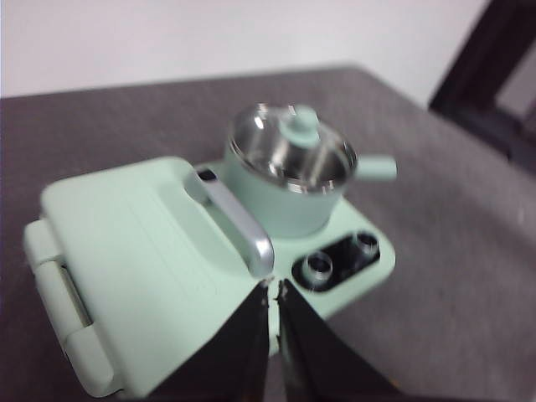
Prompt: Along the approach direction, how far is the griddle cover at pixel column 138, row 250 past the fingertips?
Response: About 8.7 in.

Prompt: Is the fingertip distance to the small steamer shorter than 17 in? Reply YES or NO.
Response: YES

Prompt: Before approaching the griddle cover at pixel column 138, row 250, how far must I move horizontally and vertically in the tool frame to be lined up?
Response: Move 5.2 in to the left and 4.0 in down.

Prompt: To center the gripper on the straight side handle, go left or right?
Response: Confirmed: right.

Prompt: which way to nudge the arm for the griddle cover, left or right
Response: Left for the griddle cover.

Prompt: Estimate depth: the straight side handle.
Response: Approximately 20.3 in.

